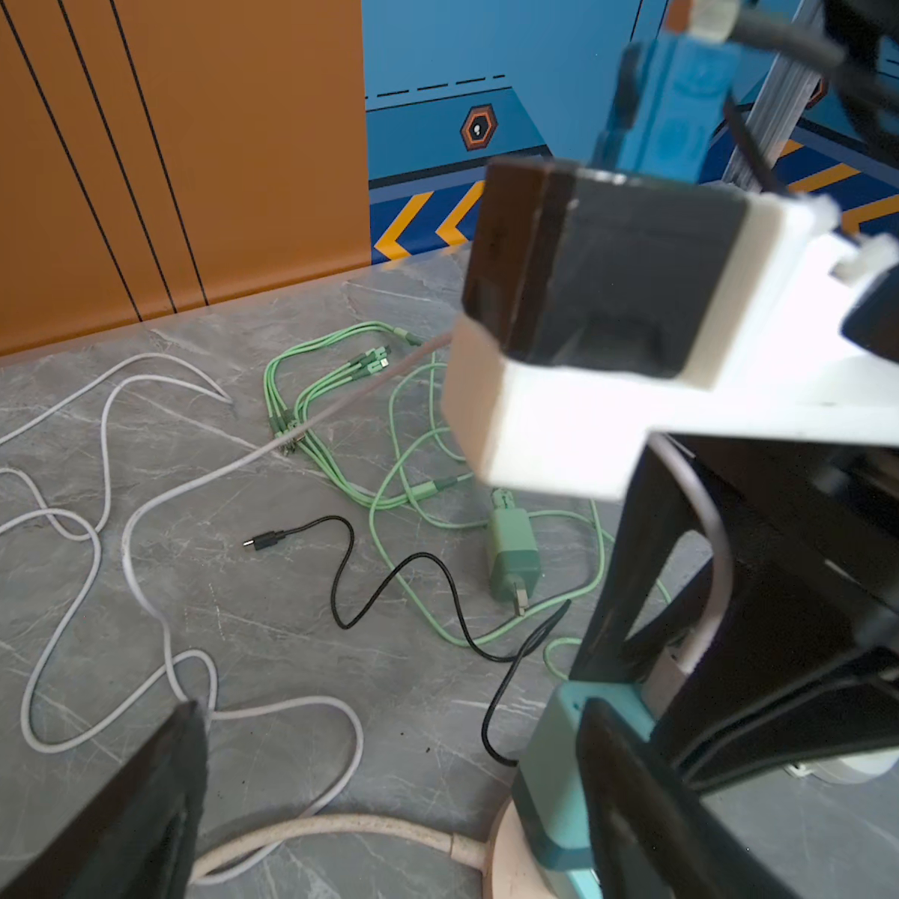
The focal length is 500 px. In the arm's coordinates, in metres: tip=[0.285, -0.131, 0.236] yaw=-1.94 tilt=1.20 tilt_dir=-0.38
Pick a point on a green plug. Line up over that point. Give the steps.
Green plug: pixel (513, 554)
Spot straight below the gripper: (390, 850)
Gap right in the image: about 0.076 m
Gap up in the image: about 0.137 m
Image right, in the arm's axes = (cos(yaw), sin(yaw)) = (cos(-1.94), sin(-1.94)) = (-0.361, -0.933)
Image up, in the arm's axes = (-sin(yaw), cos(yaw)) = (0.933, -0.361)
Move = gap right * image right + gap up * image up = 0.076 * (-0.361, -0.933) + 0.137 * (0.933, -0.361) = (0.100, -0.120) m
New position = tip + move = (0.285, -0.131) + (0.100, -0.120) = (0.385, -0.251) m
Length of the move = sqrt(0.100^2 + (-0.120)^2) = 0.156 m
Lined up already (within 0.02 m)? 0.156 >= 0.02, so no
